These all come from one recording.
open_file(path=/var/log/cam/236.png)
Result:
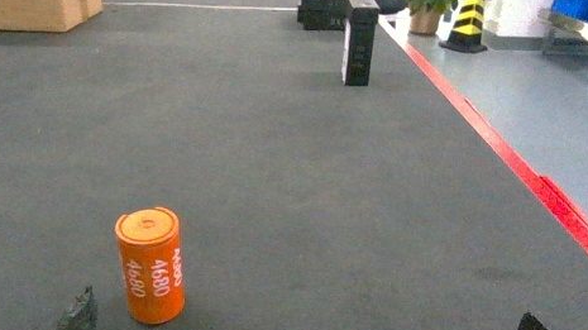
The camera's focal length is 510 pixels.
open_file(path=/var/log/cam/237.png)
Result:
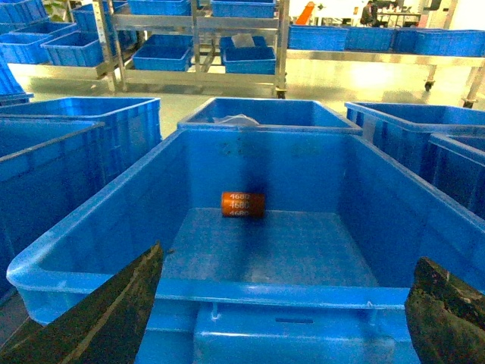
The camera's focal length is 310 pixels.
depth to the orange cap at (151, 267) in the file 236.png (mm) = 356
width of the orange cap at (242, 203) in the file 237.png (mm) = 42
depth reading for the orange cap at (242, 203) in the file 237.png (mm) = 539
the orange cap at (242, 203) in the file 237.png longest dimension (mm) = 77
